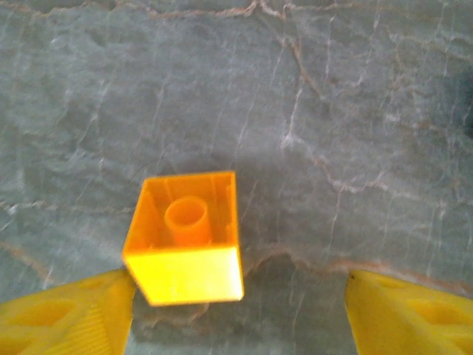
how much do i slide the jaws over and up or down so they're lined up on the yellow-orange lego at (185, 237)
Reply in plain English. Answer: Approximately 1.6 cm left and 1.9 cm up.
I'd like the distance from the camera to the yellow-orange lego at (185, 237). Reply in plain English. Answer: Estimated at 8.5 cm.
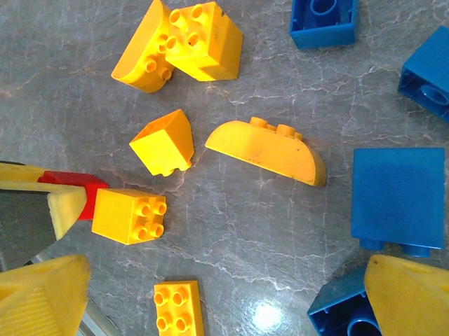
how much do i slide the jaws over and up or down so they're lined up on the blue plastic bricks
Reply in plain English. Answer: Approximately 6.8 cm right and 1.3 cm up.
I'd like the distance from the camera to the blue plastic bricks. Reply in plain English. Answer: Estimated at 10.8 cm.
